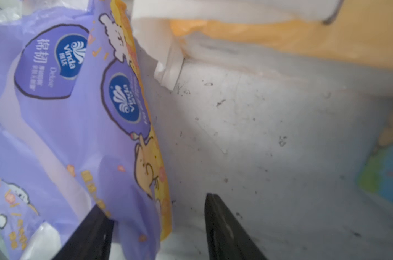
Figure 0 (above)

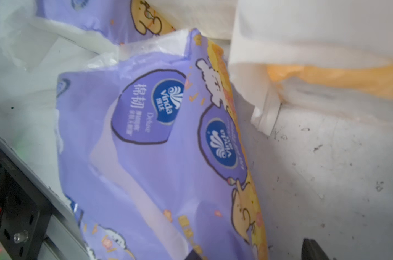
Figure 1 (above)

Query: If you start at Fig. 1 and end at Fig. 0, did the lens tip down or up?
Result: Down.
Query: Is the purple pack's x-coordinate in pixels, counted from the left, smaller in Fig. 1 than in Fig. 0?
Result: No.
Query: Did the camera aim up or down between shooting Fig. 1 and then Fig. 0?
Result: Down.
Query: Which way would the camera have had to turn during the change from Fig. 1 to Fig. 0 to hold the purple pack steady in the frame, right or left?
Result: Left.
